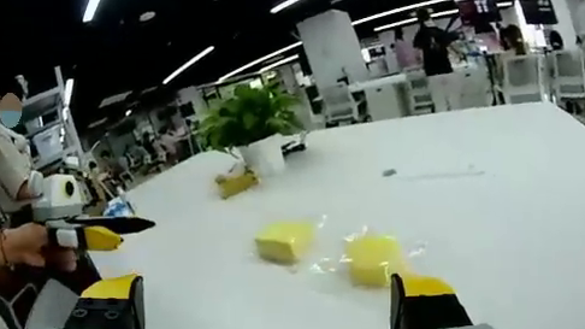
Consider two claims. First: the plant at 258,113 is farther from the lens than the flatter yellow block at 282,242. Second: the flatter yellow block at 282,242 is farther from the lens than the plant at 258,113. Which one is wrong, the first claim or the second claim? the second claim
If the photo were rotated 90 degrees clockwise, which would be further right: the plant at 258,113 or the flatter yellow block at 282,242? the plant
